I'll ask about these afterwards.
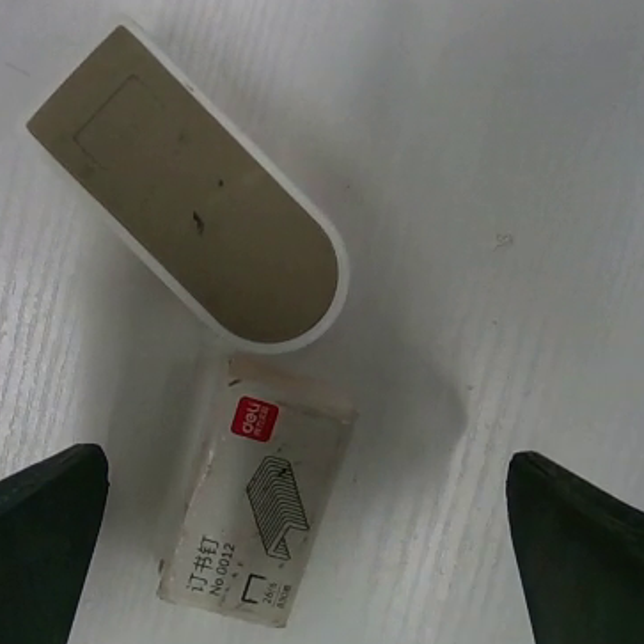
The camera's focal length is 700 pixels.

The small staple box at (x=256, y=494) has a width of 28 mm.
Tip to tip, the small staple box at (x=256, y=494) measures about 55 mm.
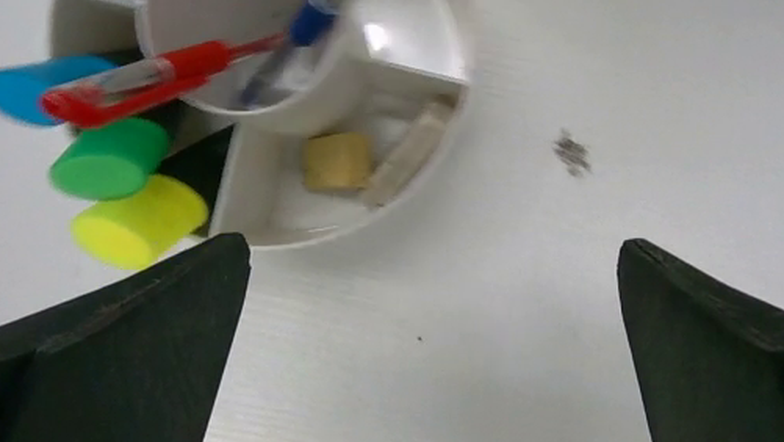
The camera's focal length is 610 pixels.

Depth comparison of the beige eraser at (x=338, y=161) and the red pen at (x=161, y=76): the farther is the beige eraser.
